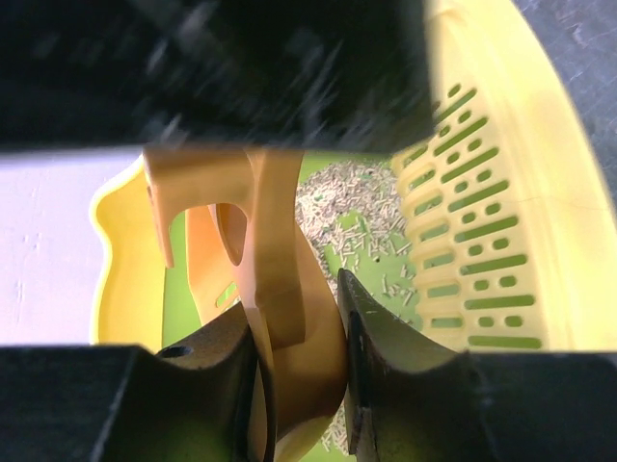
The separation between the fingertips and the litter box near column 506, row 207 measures 8 centimeters.
